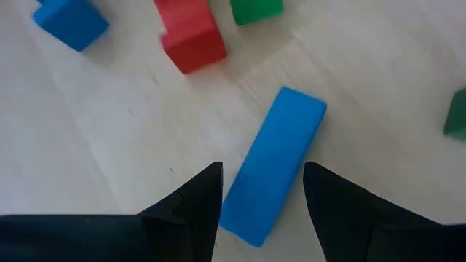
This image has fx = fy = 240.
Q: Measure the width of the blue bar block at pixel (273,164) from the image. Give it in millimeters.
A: Roughly 25 millimeters.
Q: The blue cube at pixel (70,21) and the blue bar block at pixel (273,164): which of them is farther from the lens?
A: The blue cube.
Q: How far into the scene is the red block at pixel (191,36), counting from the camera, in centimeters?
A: Roughly 12.0 centimeters.
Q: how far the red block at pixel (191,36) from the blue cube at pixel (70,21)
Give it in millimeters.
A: Roughly 86 millimeters.
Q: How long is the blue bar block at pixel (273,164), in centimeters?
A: Roughly 7.5 centimeters.
